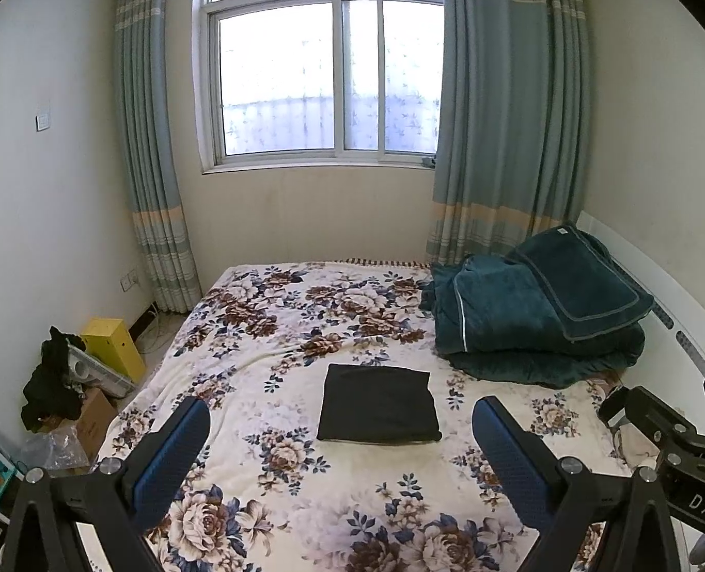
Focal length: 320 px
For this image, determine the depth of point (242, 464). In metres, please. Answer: ~0.69 meters.
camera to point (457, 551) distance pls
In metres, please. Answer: ~0.50 meters.
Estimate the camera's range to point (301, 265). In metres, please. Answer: ~1.61 meters.
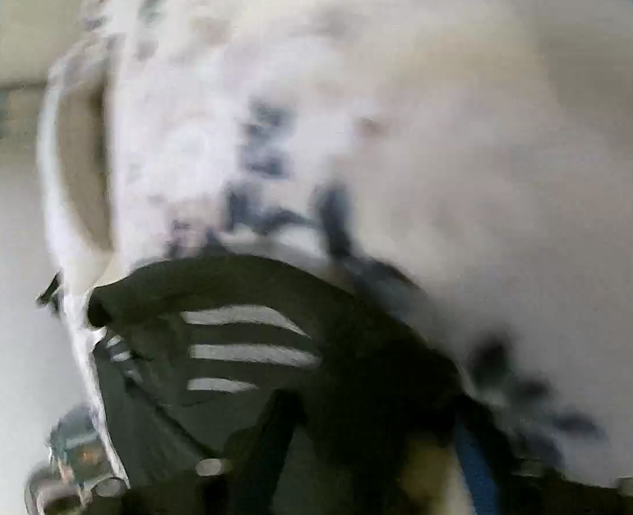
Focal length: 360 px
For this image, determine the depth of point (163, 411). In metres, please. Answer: ~0.22 meters.
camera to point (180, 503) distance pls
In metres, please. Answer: ~0.07 meters.
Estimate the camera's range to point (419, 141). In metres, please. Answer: ~0.09 meters.
